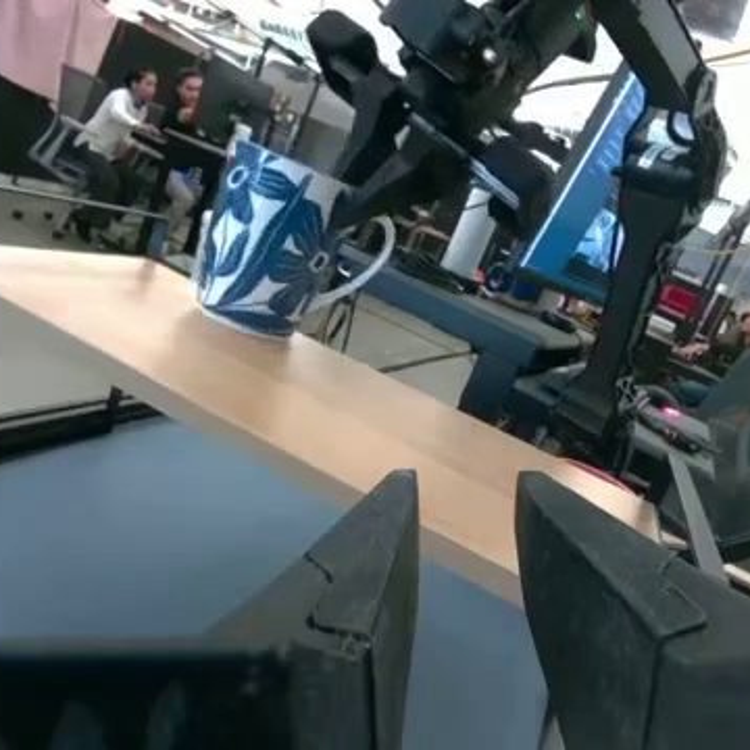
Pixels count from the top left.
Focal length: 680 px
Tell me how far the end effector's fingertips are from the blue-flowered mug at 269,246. 34.1 centimeters.
